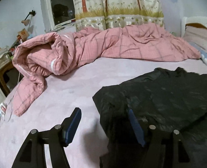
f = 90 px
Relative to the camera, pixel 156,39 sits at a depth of 0.490 metres.
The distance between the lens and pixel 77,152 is 0.141 metres.
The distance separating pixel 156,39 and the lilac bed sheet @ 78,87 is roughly 0.593 metres.
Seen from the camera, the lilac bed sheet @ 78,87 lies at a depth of 0.326 metres.
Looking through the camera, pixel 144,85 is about 0.222 metres away.
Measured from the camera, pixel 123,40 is 0.493 metres away.
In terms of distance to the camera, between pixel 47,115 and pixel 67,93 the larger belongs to pixel 67,93.
